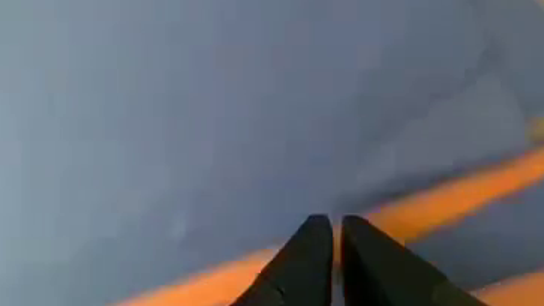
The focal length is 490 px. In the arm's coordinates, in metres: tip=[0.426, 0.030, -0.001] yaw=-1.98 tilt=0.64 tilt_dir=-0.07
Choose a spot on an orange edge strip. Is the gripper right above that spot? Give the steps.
Orange edge strip: pixel (225, 285)
Going straight down, the gripper lands at: (334, 237)
Gap right in the picture ≈ -0.027 m
Gap up in the picture ≈ -0.011 m
Picture right, in the arm's axes = (cos(yaw), sin(yaw)) = (cos(-1.98), sin(-1.98)) = (-0.398, -0.917)
Picture up, in the arm's axes = (-sin(yaw), cos(yaw)) = (0.917, -0.398)
Move = gap right * picture right + gap up * picture up = -0.027 * (-0.398, -0.917) + (-0.011) * (0.917, -0.398) = (0.001, 0.029) m
Goal = tip + move = (0.426, 0.030) + (0.001, 0.029) = (0.427, 0.059) m
Length of the move = sqrt(0.001^2 + 0.029^2) = 0.029 m
Lined up (within 0.02 m)? 0.029 >= 0.02, so no
